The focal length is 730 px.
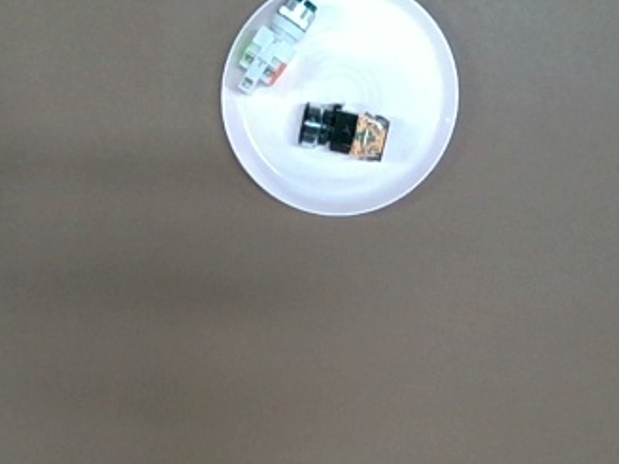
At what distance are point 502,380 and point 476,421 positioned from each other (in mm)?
45

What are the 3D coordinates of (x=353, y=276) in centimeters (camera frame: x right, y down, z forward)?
(3.7, 3.8, 62.1)

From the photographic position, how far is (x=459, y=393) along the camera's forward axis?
639 millimetres

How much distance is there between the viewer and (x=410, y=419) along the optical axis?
64.5 centimetres

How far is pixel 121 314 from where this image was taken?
0.634 m

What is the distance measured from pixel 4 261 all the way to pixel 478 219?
0.408 metres

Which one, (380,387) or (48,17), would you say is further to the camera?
(380,387)

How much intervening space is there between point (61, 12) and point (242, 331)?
30.3cm

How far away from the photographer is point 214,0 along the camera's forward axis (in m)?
0.580

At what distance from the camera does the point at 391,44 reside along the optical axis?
0.577 meters

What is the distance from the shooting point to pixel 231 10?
0.581 metres

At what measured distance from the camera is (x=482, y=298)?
2.038 ft

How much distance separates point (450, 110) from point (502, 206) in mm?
92

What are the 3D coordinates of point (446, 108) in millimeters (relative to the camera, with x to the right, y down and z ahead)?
(107, -97, 584)

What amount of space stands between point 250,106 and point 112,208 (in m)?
0.147

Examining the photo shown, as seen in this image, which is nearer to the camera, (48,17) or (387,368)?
(48,17)

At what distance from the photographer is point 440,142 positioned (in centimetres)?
58.9

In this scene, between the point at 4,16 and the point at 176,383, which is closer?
the point at 4,16

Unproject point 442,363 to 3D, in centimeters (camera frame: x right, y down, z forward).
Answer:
(11.5, 11.4, 63.4)

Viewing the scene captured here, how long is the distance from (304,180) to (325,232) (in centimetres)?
4.8

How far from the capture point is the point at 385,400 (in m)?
0.642
